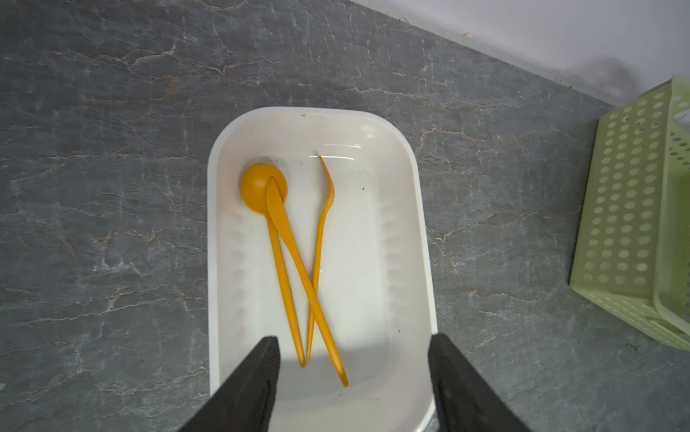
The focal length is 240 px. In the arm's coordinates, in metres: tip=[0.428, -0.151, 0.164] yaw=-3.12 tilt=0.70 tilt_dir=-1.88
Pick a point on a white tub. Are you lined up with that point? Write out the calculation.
White tub: pixel (375, 285)
Going straight down, the gripper lands at: (307, 301)
Error right in the picture ≈ 0.068 m
Error up in the picture ≈ 0.012 m
Picture right, in the arm's axes = (cos(yaw), sin(yaw)) = (cos(-3.12), sin(-3.12)) = (-1.000, -0.022)
Picture up, in the arm's axes = (-sin(yaw), cos(yaw)) = (0.022, -1.000)
Move = error right * picture right + error up * picture up = 0.068 * (-1.000, -0.022) + 0.012 * (0.022, -1.000) = (-0.068, -0.013) m
New position = tip + move = (0.428, -0.151) + (-0.068, -0.013) = (0.360, -0.164) m
Distance to move = sqrt((-0.068)^2 + (-0.013)^2) = 0.069 m
Lined up (within 0.02 m)? 0.069 >= 0.02, so no
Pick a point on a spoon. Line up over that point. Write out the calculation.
Spoon: pixel (255, 179)
Going straight down, the gripper lands at: (307, 301)
Error right in the picture ≈ -0.051 m
Error up in the picture ≈ 0.103 m
Picture right, in the arm's axes = (cos(yaw), sin(yaw)) = (cos(-3.12), sin(-3.12)) = (-1.000, -0.022)
Picture up, in the arm's axes = (-sin(yaw), cos(yaw)) = (0.022, -1.000)
Move = error right * picture right + error up * picture up = -0.051 * (-1.000, -0.022) + 0.103 * (0.022, -1.000) = (0.053, -0.102) m
New position = tip + move = (0.428, -0.151) + (0.053, -0.102) = (0.481, -0.253) m
Distance to move = sqrt(0.053^2 + (-0.102)^2) = 0.115 m
Lined up before moving (within 0.02 m)? 0.115 >= 0.02, so no
